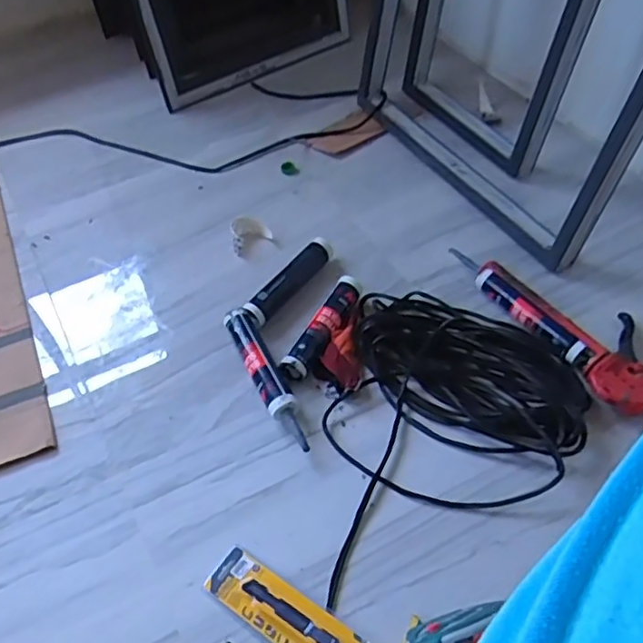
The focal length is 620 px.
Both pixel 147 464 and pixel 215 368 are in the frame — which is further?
pixel 215 368

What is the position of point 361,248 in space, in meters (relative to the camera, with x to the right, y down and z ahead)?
(0.074, -0.139, 1.240)

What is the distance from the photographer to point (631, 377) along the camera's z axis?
95.0 cm

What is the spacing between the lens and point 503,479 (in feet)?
2.943

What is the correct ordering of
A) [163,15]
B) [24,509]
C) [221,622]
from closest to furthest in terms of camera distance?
[221,622], [24,509], [163,15]

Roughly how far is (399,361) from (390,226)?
34.7 centimetres

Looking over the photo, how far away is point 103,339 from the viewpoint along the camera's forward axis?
108.4cm

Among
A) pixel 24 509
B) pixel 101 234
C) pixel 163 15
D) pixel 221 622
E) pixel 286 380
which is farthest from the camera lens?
pixel 163 15

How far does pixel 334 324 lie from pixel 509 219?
17.01 inches

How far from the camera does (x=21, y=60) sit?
170.0 cm

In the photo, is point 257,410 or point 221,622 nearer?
point 221,622

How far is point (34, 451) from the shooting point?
92.4cm

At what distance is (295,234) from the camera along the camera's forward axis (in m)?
1.242

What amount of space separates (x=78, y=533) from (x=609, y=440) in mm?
782

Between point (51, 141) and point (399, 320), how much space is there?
0.950 metres

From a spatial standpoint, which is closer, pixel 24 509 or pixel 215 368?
pixel 24 509

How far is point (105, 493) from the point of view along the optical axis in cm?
88.8

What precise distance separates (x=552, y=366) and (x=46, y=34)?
1.550 m

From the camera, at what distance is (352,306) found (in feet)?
3.520

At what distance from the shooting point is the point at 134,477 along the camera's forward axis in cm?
90.3

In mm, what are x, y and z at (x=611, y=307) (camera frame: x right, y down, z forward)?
(481, -19, 1089)

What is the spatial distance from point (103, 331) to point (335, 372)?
0.433 metres

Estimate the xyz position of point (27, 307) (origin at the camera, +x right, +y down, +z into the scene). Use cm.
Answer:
(-54.9, -2.6, 112.2)
